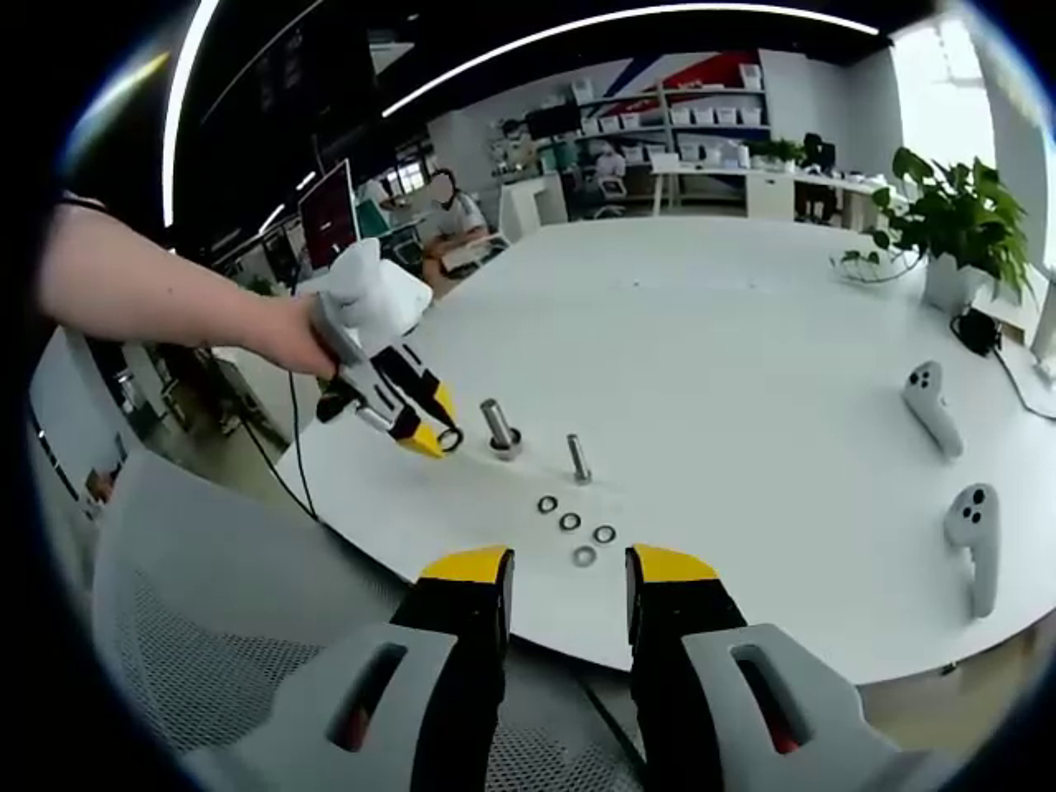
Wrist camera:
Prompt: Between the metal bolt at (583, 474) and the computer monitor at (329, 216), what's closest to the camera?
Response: The nearer one is the metal bolt.

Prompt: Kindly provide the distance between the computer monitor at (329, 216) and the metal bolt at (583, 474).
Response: Around 90.2 cm, point to point.

